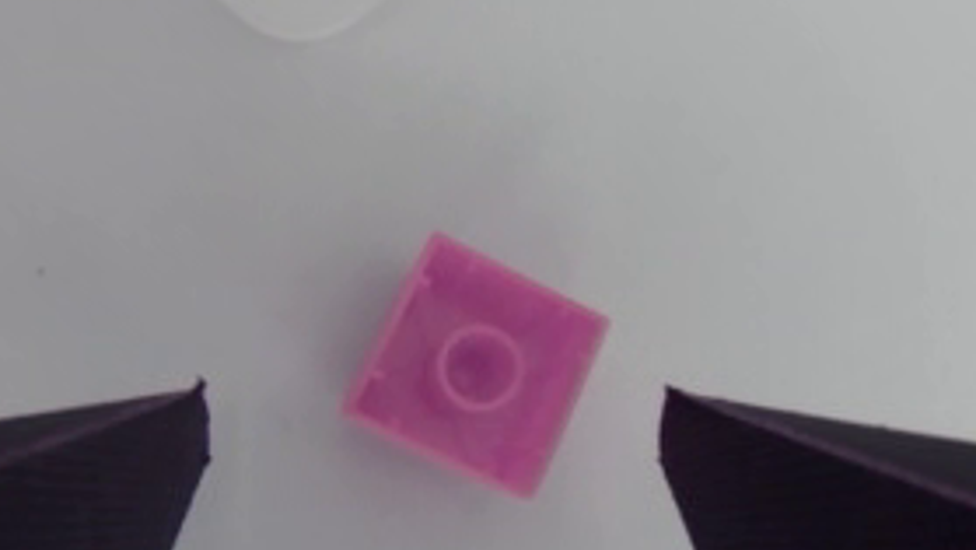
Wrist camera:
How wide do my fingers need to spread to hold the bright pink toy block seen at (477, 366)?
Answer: about 3.1 centimeters
